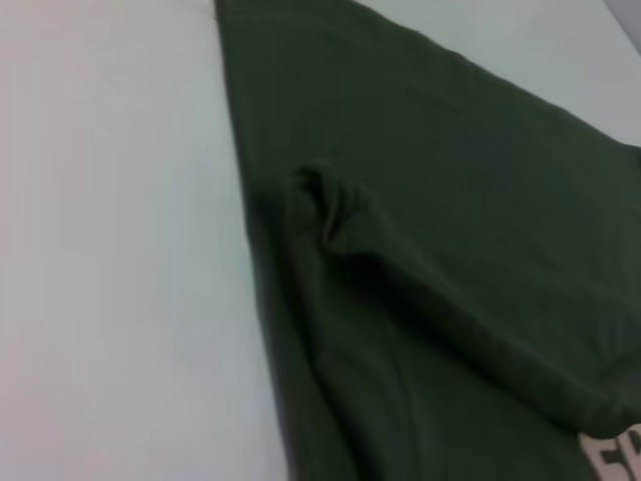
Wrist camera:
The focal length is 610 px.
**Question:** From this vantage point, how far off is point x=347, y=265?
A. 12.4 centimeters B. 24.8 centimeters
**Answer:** B

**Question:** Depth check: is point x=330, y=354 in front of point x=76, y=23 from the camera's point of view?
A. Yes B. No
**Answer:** A

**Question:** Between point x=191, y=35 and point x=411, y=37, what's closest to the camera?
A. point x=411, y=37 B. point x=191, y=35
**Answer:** B

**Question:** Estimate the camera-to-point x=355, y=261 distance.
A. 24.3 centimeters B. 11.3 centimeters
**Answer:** A

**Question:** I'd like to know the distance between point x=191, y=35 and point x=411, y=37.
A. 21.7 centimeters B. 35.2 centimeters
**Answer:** A

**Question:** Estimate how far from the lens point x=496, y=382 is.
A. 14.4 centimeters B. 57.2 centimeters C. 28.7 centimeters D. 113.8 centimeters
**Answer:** C

